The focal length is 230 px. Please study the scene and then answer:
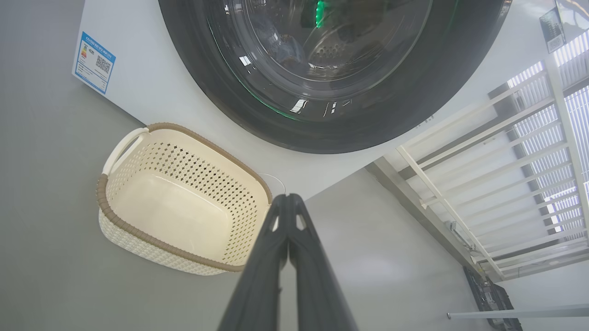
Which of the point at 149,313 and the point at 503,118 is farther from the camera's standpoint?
the point at 503,118

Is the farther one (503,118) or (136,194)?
(503,118)

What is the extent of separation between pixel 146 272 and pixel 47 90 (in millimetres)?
399

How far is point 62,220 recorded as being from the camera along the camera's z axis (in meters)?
0.331

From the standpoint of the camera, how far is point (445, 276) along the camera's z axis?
1.435m

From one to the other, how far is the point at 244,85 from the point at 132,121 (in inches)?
12.22

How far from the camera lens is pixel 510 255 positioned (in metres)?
2.019

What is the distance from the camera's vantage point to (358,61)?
36.6cm

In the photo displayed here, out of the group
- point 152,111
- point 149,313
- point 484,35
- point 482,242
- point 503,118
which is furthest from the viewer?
point 482,242

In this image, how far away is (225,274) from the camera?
46.7 cm

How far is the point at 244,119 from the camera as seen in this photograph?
0.394 metres

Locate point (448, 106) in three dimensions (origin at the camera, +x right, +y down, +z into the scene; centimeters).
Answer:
(26.9, -9.6, 38.2)

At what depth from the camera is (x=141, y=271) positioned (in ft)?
1.213

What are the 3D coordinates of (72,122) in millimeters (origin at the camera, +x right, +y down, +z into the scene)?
(-426, -77, 408)

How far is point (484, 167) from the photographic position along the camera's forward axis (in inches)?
56.57

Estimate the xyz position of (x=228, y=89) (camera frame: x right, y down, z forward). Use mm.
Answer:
(-108, -119, 368)

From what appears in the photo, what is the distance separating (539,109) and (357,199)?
3.698 feet

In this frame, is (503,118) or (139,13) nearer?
(139,13)

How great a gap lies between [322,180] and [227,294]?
0.313m

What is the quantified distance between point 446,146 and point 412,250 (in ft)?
2.223

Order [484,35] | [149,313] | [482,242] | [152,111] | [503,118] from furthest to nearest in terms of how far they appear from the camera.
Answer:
[482,242], [503,118], [152,111], [149,313], [484,35]

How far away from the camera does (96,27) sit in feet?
1.162

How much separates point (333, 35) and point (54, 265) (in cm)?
54.5
